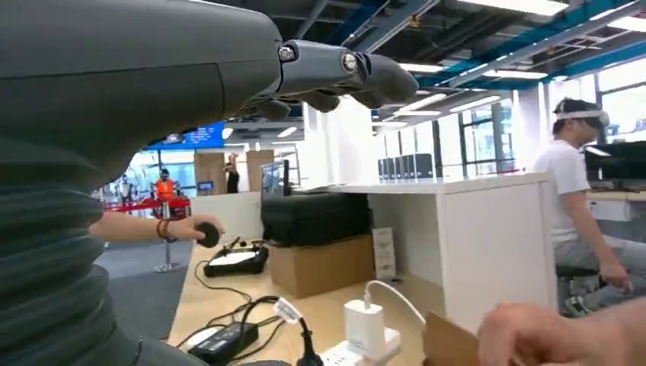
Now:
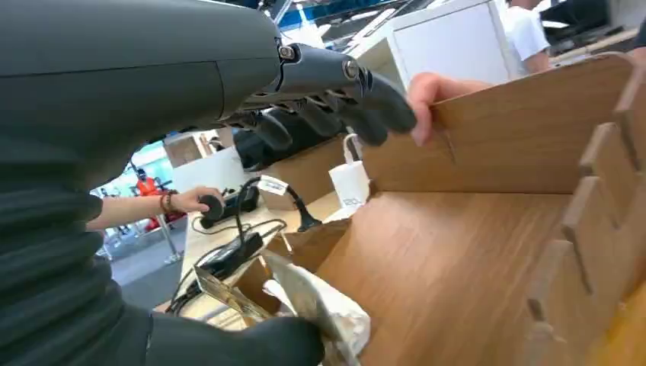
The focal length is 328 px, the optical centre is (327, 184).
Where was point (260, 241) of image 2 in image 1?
[256, 333]
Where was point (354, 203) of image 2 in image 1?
[360, 347]
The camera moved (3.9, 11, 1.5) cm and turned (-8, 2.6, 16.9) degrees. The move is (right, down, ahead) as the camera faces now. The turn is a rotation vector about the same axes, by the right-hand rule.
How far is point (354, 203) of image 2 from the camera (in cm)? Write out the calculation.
Match in image 1: (360, 347)
Lens distortion: small
Corrected for the turn = (360, 347) rotated by (8, -2.6, -16.9) degrees = (381, 280)
Shift in y = 280 − 203 = 77 px
Pixels from centre = 280 − 184 = 96 px
Depth = (focal length × move down − pixels from centre × move ahead) ÷ shift = (328 × 11 − 96 × 1.5) ÷ 77 = (3608 − 144) ÷ 77 = 3464 ÷ 77 = 45.0 cm
